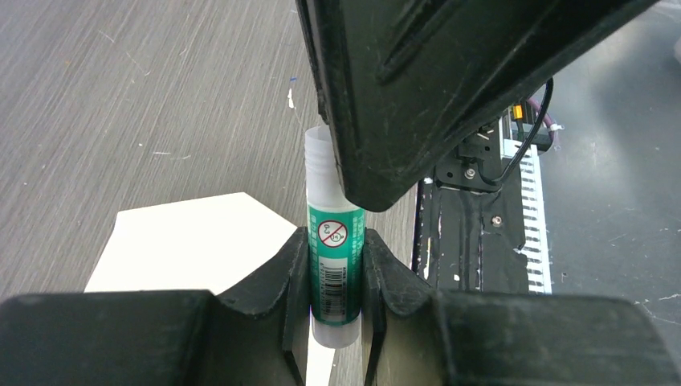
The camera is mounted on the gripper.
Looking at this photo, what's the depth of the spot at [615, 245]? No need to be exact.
It's about 35 centimetres away.

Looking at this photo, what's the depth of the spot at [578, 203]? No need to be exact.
It's about 36 centimetres away.

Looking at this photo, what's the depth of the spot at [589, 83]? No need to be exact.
It's about 44 centimetres away.

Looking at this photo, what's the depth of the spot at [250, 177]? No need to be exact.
It's about 35 centimetres away.

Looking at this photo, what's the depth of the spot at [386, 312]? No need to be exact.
It's about 3 centimetres away.

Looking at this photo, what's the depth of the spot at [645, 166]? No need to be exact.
It's about 39 centimetres away.

